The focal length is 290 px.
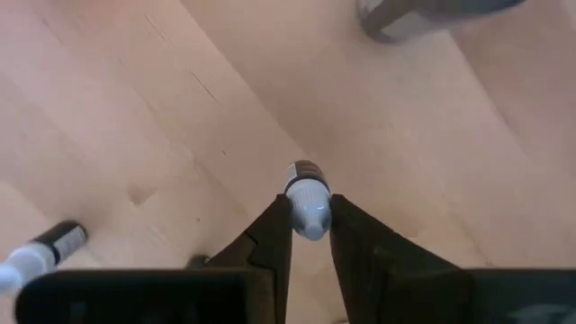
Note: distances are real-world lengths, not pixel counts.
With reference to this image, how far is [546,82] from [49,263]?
27.0 cm

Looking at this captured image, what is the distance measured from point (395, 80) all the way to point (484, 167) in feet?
0.234

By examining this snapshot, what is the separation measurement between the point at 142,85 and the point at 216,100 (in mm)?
39

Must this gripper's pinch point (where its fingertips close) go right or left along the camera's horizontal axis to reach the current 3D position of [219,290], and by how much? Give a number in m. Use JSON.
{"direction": "left", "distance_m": 0.019}

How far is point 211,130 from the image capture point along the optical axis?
15.6cm

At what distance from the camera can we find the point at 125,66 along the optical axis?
0.147 m

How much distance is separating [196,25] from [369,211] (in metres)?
0.135

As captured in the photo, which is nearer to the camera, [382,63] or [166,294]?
[166,294]

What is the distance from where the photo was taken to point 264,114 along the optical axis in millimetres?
153

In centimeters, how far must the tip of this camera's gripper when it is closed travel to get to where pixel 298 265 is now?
8.3

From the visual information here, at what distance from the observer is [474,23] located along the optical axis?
0.140 meters

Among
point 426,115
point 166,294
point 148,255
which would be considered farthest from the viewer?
point 148,255

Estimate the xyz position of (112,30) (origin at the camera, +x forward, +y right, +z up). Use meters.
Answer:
(0.142, -0.087, 0.066)

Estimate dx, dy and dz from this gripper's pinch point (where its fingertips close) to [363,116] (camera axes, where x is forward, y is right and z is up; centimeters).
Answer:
(4.4, 2.9, 4.3)

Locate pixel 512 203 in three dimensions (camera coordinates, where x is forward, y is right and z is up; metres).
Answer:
(0.166, 0.129, -0.023)

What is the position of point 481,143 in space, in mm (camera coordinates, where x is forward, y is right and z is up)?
(157, 104, 11)

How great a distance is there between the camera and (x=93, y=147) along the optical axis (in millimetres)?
159

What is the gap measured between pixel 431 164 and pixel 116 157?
174 mm

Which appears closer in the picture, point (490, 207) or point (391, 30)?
point (391, 30)

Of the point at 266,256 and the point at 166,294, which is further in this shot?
the point at 266,256

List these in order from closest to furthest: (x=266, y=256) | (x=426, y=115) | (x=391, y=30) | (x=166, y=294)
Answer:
1. (x=166, y=294)
2. (x=266, y=256)
3. (x=391, y=30)
4. (x=426, y=115)

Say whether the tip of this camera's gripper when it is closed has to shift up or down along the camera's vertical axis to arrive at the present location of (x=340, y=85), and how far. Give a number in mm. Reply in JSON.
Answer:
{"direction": "up", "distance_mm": 58}

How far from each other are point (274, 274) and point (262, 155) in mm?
104

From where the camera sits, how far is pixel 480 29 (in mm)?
141

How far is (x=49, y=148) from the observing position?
0.159 meters

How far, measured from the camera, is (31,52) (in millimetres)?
146

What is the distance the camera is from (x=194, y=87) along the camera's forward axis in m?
0.150
